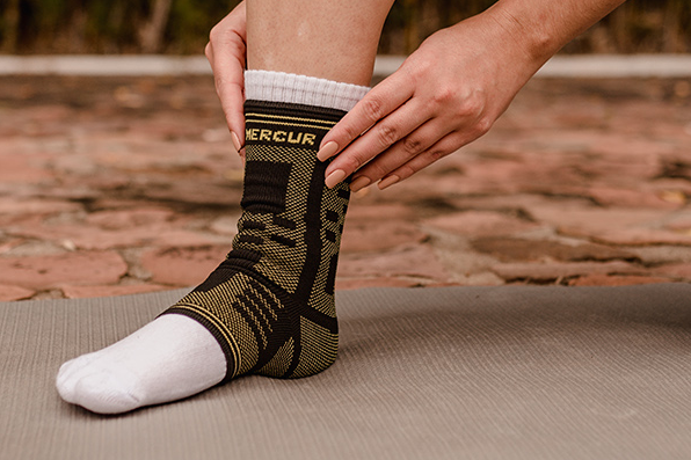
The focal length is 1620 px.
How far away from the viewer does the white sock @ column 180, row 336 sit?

98.1 cm

